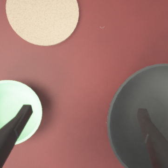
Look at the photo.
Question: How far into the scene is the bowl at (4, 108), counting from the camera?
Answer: around 0.203 meters

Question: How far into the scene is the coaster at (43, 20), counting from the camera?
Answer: around 0.209 meters

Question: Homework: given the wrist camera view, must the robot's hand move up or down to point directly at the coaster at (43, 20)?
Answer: up

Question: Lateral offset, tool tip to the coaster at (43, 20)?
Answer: left 0.066 meters

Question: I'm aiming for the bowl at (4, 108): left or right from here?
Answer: left

